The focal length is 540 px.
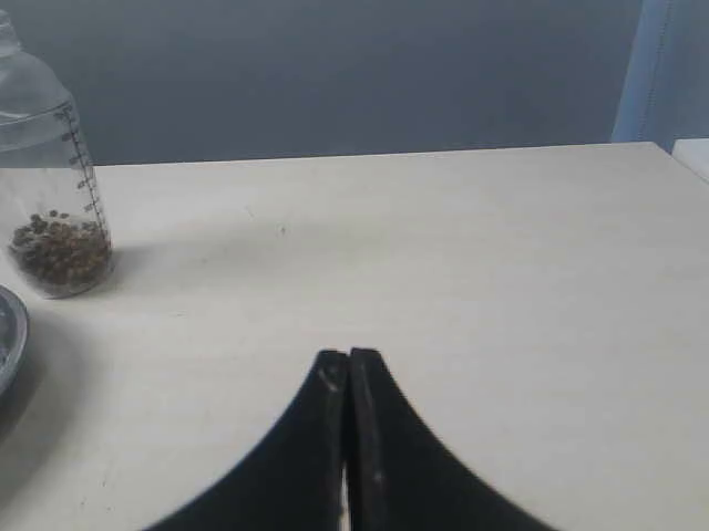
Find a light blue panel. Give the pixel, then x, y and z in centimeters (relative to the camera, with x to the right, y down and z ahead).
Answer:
(669, 66), at (48.0, -26.8, 83.6)

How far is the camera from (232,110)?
90.4 centimetres

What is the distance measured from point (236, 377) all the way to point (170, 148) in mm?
691

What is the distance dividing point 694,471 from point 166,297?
1.171 ft

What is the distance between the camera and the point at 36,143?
36.6cm

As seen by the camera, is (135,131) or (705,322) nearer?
(705,322)

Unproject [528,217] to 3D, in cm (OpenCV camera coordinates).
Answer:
(16.0, -2.4, 49.8)

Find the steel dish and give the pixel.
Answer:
(6, 331)

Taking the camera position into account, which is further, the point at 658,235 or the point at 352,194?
the point at 352,194

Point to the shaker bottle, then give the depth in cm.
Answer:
(50, 199), 38.9 cm

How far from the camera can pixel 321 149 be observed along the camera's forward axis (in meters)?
0.954

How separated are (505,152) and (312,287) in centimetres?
31.7

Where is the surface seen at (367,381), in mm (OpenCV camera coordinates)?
(3, 25, 101)

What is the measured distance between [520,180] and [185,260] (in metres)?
0.337

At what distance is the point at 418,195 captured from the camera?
21.37 inches

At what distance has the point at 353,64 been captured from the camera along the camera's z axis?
0.869 m

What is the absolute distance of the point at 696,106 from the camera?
77.3cm

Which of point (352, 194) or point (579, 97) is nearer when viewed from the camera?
point (352, 194)

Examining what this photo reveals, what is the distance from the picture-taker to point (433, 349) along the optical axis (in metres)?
0.361

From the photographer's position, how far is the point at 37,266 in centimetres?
40.3
